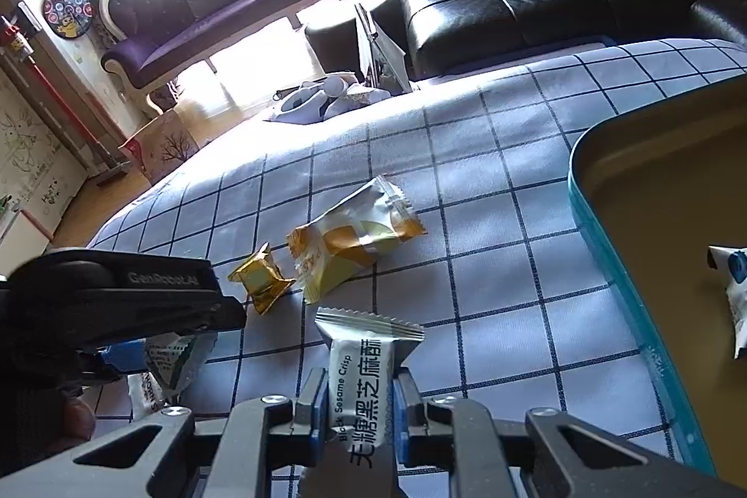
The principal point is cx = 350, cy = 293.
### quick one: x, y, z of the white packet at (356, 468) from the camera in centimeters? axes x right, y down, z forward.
(-0.2, 5.3, 11.6)

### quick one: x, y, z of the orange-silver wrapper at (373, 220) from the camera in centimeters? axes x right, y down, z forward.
(0.5, -2.8, 24.7)

